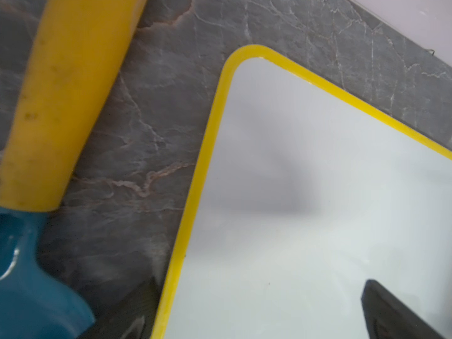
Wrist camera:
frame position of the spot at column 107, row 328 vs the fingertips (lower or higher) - lower
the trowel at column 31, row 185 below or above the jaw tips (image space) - above
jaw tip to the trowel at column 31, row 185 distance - 9 centimeters
